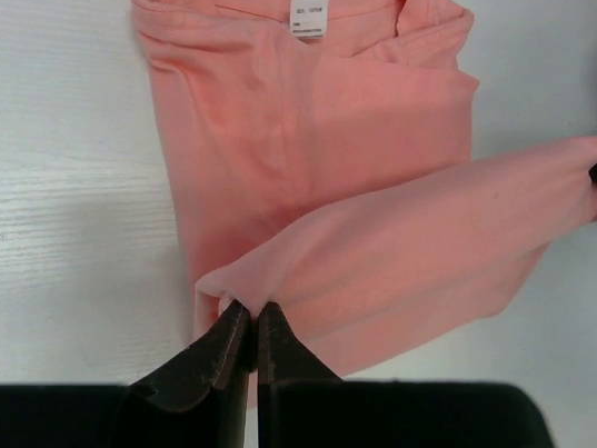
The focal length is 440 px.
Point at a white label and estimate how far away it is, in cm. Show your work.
Position in the image: (310, 10)
Edges: (290, 17), (327, 17)
Apparent size = 327 − 290 = 37 px
Physical size ≈ 2.3 cm
Depth = focal length × physical size ÷ apparent size = 440 × 2.3 ÷ 37 = 27.4 cm
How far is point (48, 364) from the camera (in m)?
0.239
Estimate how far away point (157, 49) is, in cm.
23.2
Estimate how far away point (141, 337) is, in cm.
25.7
